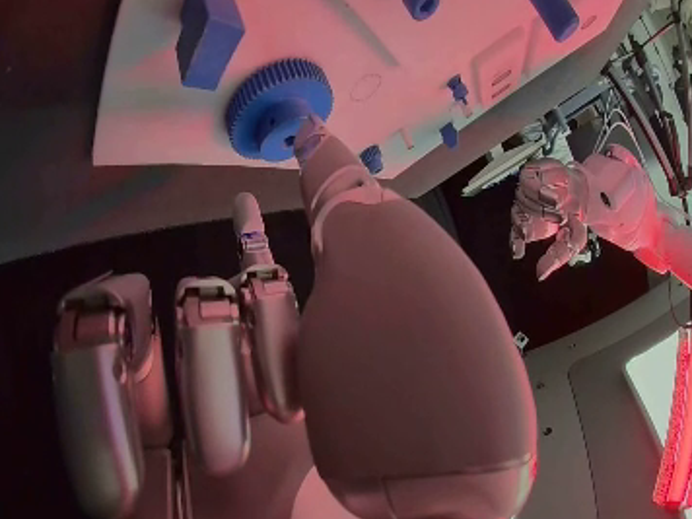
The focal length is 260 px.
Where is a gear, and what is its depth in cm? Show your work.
Position in the image: (278, 107)
Opposite edges: (237, 152), (316, 64)
Size in pixels = √((316 - 237)² + (152 - 64)²) = 118 px
True size ≈ 5.6 cm
Distance = focal length × true size / size in pixels = 260 × 5.6 / 118 = 12.3 cm
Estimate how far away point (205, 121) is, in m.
0.124
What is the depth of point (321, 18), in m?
0.098
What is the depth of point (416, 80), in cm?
17.4
